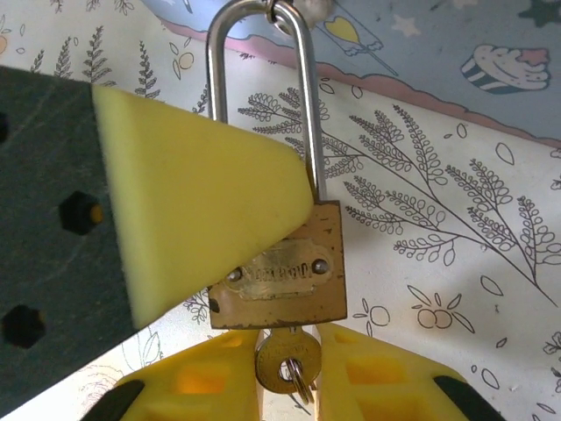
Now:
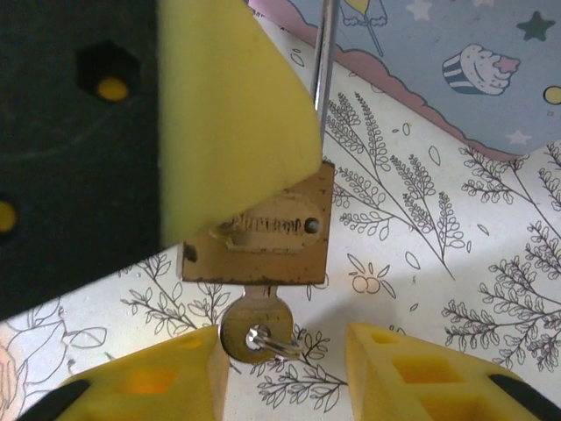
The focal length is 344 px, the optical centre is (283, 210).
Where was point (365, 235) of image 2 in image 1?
[426, 262]
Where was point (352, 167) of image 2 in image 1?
[401, 189]
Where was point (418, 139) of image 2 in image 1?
[479, 139]
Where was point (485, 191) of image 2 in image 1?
out of view
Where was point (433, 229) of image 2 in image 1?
[515, 244]
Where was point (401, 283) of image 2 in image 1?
[479, 314]
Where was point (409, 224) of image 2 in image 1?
[481, 243]
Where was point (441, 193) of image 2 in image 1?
[520, 198]
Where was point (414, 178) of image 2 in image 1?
[480, 187]
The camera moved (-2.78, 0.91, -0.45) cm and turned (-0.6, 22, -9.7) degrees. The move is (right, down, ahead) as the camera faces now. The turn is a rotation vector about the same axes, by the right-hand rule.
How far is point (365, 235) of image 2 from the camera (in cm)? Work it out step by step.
In image 1: (426, 262)
Lens distortion: small
Without the rotation = (426, 262) rotated by (0.6, -22, 9.7) degrees = (277, 266)
Disparity in x = 277 - 365 = -88 px
Pixels from centre = 277 - 283 = -6 px
Depth = (focal length * move right - pixels from centre * move ahead) / disparity = (344 * (-2.78) - (-6) * (-0.45)) / (-88) = (-956.32 - 2.7) / (-88) = -959.02 / (-88) = 10.9 cm
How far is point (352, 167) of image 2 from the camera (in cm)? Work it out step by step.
In image 1: (401, 189)
Lens distortion: small
Without the rotation = (401, 189) rotated by (0.6, -22, 9.7) degrees = (267, 195)
Disparity in x = 267 - 352 = -85 px
Pixels from centre = 267 - 283 = -16 px
Depth = (focal length * move right - pixels from centre * move ahead) / disparity = (344 * (-2.78) - (-16) * (-0.45)) / (-85) = (-956.32 - 7.2) / (-85) = -963.52 / (-85) = 11.3 cm
